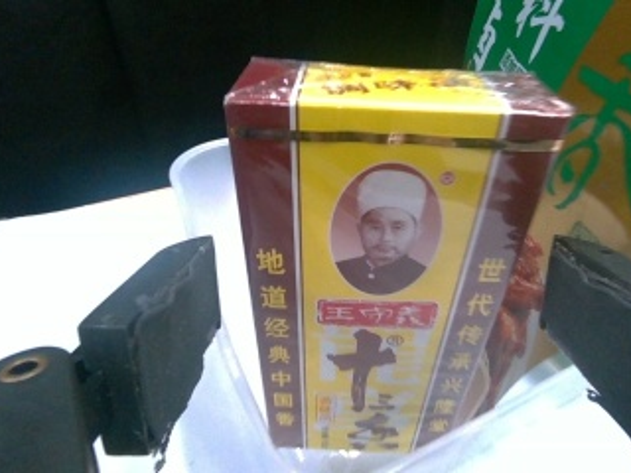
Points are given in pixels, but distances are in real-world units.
Between the spot at (415, 406) and the spot at (105, 184), what's the distance? 1.162 meters
I want to know how far the spot at (105, 184) is from the camera. 1.122 meters
The spot at (415, 406) — depth? 0.119 meters
Please report the distance between the lens and the spot at (606, 280). 0.073 meters
Please report the distance between the lens and the spot at (42, 180). 1.049 meters
